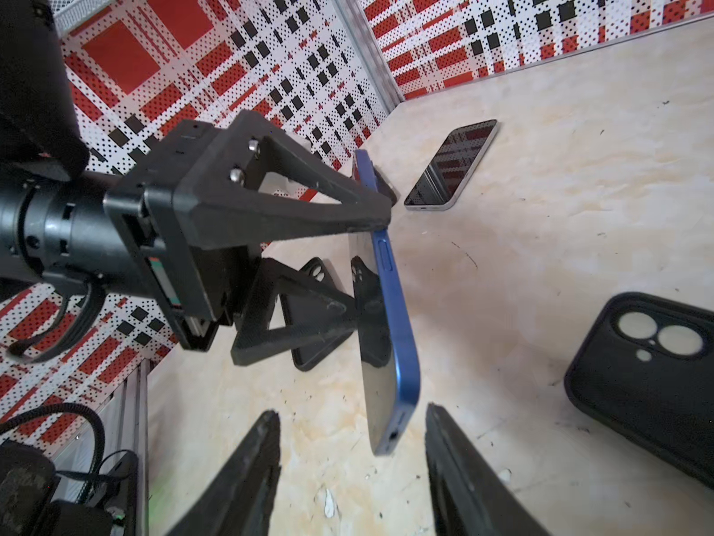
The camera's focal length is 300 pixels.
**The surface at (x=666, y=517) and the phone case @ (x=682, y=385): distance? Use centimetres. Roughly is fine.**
about 6 centimeters

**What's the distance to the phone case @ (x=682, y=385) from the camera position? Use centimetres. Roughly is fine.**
about 15 centimeters

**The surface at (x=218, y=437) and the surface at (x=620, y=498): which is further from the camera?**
the surface at (x=218, y=437)

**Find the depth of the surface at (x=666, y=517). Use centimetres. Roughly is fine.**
about 13 centimeters

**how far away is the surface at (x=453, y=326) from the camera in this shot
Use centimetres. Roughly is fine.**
about 24 centimeters

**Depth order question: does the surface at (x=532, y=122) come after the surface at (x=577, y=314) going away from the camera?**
yes

